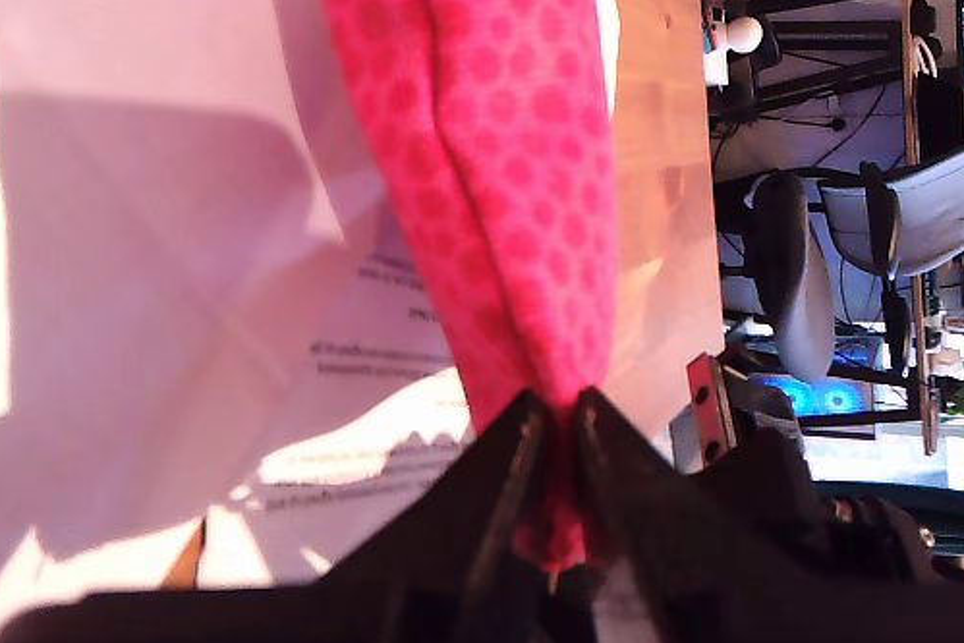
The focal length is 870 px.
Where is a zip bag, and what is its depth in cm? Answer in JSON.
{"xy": [478, 120], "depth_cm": 12.3}
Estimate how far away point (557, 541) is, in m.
0.123
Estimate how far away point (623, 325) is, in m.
0.403
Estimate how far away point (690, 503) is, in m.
0.094
